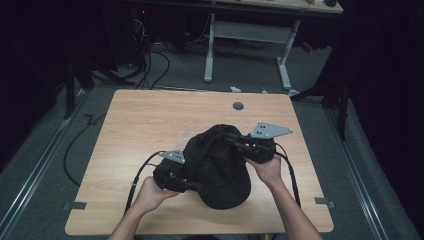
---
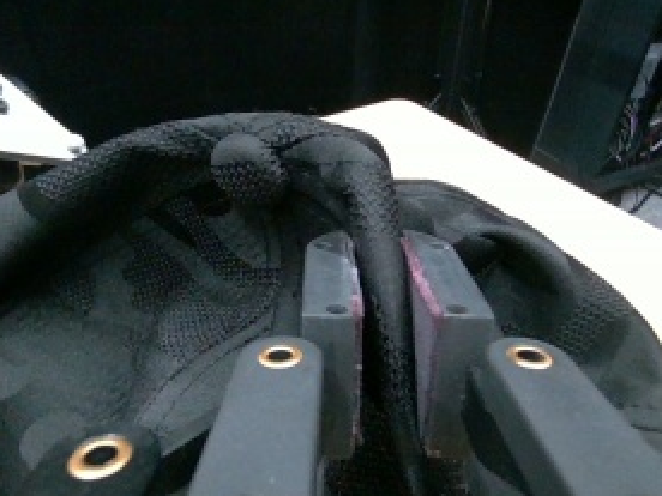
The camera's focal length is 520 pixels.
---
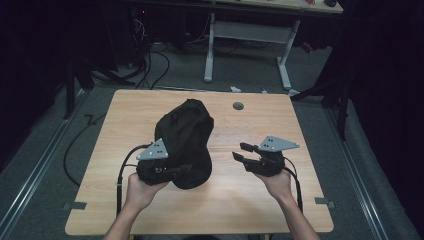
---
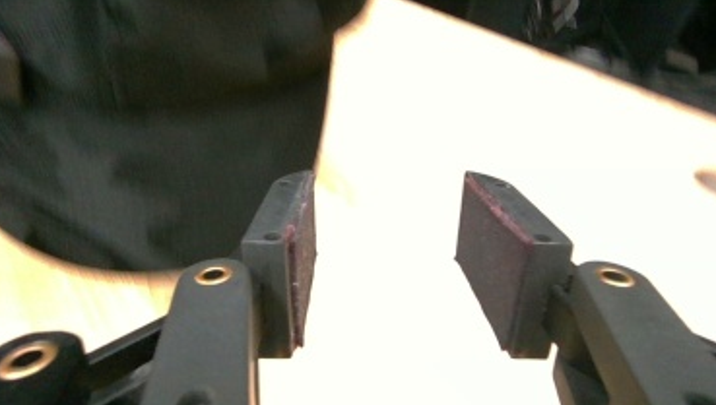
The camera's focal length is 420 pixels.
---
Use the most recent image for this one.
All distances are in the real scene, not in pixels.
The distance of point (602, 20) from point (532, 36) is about 0.34 m.
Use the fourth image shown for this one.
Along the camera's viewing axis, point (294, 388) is 0.22 m out.
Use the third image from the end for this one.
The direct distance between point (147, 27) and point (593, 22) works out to 1.11 m.
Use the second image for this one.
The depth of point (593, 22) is 1.35 m.
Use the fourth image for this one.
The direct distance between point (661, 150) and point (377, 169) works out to 0.24 m.
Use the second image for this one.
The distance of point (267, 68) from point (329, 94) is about 0.20 m.
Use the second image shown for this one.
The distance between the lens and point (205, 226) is 0.13 m.
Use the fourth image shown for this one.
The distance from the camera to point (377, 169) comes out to 0.34 m.
